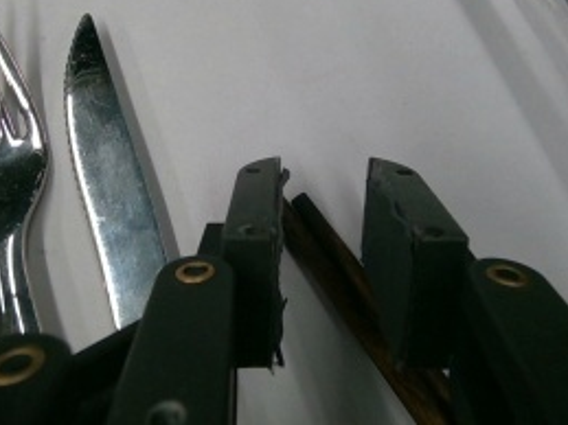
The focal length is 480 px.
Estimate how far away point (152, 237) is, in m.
0.11
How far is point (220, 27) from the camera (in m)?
0.13
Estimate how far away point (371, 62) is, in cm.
12.7
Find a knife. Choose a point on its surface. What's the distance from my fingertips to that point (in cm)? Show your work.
Where the fingertips would meet: at (313, 190), depth ≈ 11.2 cm
Knife: at (110, 156), depth ≈ 11.4 cm
Ahead = object depth - fingertip depth = 11.4 - 11.2 = 0.2 cm
Right of the fingertips ≈ -4.8 cm
Down from the fingertips ≈ -0.8 cm
Straight-line distance = √(ahead² + right² + down²) = √(0.2² + (-4.8)² + (-0.8)²) = 4.9 cm
